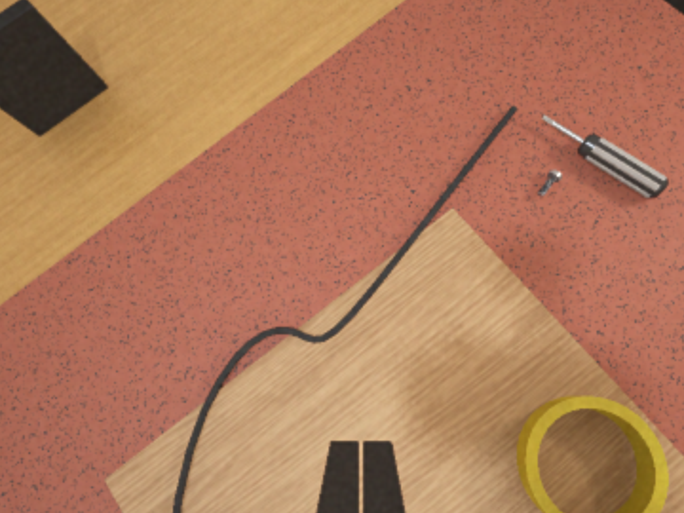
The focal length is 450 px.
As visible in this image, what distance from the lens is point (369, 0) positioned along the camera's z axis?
153.3 cm

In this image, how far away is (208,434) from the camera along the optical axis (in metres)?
0.345

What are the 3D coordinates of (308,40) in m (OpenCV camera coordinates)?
(-0.106, -0.705, 1.514)

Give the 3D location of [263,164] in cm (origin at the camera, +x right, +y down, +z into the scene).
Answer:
(-7.0, -8.2, 41.1)

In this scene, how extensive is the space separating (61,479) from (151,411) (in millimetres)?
84

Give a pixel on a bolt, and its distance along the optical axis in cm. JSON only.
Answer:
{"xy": [550, 181], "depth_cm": 36.6}

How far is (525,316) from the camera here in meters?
0.342

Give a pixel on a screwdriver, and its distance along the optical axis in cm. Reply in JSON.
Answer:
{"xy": [618, 162], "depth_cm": 35.2}

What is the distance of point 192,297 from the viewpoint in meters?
0.381

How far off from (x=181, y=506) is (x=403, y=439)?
173mm

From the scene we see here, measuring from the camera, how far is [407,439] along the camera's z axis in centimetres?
32.6

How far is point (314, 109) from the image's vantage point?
0.422 m

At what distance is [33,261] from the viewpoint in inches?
54.78

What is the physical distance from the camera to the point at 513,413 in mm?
322
